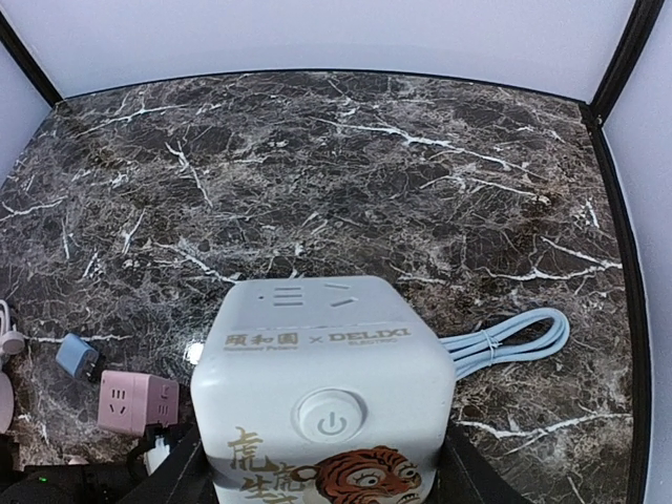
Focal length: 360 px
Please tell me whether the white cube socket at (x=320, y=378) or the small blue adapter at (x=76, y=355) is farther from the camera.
The small blue adapter.
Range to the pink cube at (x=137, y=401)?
27.5 cm.
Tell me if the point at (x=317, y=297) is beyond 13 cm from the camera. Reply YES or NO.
NO.
